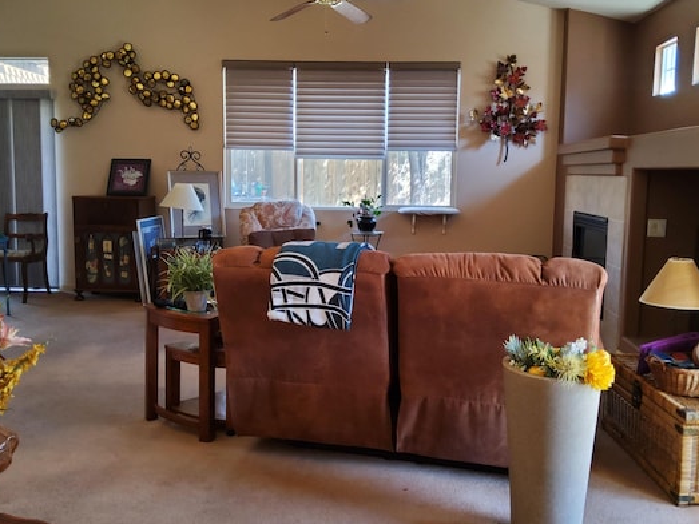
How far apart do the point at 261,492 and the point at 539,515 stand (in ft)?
3.72

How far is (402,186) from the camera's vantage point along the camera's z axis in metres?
6.55

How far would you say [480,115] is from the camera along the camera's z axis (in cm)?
630

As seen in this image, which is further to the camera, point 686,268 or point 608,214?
point 608,214

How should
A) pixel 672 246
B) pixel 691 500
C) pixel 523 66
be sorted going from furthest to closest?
pixel 523 66
pixel 672 246
pixel 691 500

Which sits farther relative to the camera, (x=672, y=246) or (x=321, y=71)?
(x=321, y=71)

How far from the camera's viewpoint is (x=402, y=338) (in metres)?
2.63

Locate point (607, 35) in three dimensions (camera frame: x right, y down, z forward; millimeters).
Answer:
(2494, -2191, 5946)

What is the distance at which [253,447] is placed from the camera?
10.0 feet

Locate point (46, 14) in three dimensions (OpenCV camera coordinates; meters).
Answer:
(-3.09, -2.53, 6.43)

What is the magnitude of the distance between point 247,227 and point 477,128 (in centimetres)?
252

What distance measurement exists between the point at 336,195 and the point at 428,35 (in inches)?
74.0

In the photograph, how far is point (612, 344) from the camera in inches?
183

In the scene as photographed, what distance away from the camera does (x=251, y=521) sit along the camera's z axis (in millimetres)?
2403

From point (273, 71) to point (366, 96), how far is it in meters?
1.00

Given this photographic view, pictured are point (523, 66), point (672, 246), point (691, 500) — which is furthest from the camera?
point (523, 66)

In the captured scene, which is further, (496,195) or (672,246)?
(496,195)

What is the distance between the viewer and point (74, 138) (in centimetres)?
660

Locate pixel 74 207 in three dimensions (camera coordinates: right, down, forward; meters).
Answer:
(-2.73, -0.54, 6.29)

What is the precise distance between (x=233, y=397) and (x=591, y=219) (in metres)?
3.62

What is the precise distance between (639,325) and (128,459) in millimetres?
3457

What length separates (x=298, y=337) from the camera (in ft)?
8.96

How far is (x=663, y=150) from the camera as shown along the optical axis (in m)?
3.82
